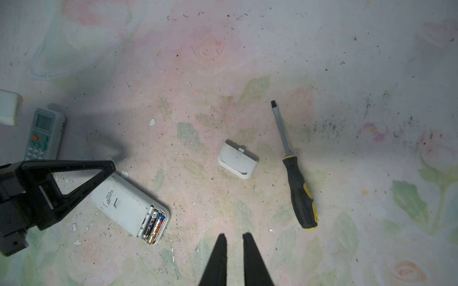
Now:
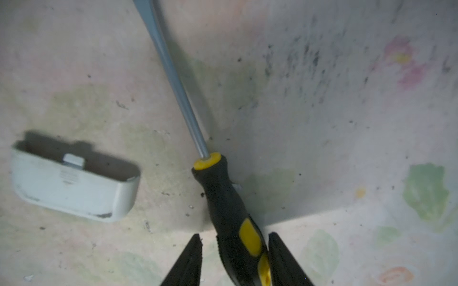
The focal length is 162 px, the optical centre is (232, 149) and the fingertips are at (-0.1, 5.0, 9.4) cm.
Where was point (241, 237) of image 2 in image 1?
[304, 188]
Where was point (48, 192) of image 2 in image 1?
[229, 159]
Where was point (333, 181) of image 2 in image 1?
[347, 181]
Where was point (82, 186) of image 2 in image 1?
[241, 159]
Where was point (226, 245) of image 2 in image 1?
[297, 191]
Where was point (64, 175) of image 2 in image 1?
[237, 154]
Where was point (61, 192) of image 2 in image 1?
[233, 160]
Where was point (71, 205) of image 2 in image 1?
[234, 166]
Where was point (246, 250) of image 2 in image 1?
[307, 194]
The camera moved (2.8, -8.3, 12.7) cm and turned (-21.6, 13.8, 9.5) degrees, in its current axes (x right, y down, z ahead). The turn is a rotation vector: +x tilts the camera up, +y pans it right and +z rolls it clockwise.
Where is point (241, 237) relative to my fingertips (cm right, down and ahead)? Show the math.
In image 1: (304, 188)
Lens distortion: small
Without the rotation = (304, 188) rotated by (21.6, -13.8, -9.5) degrees = (261, 117)
Shift in y = 117 - 237 = -120 px
Pixels from centre = 117 - 149 = -32 px
Depth = (focal length * move down - pixels from centre * move ahead) / shift = (162 * (-8.3) - (-32) * 12.7) / (-120) = (-1344.6 - (-406.4)) / (-120) = -938.2 / (-120) = 7.8 cm
Right of the camera ~ 0.4 cm
Down from the camera ~ 3.9 cm
From the fingertips = (right, down, depth) - fingertips = (0.4, 3.9, 7.8) - (-0.1, 5.0, 9.4) = (0.5, -1.1, -1.6) cm
Between the fingers? maybe
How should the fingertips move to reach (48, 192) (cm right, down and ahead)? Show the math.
In image 1: (229, 159)
Lens distortion: small
Without the rotation = (229, 159) rotated by (21.6, -13.8, -9.5) degrees = (184, 99)
Shift in x = 184 - 48 = 136 px
Pixels from centre = 184 - 232 = -48 px
Depth = (focal length * move right - pixels from centre * move ahead) / shift = (162 * 2.8 - (-48) * 12.7) / 136 = (453.6 - (-609.6)) / 136 = 1063.2 / 136 = 7.8 cm
Right of the camera ~ -9.0 cm
Down from the camera ~ 1.9 cm
From the fingertips = (right, down, depth) - fingertips = (-9.0, 1.9, 7.8) - (-0.1, 5.0, 9.4) = (-8.9, -3.1, -1.6) cm
Between the fingers? no
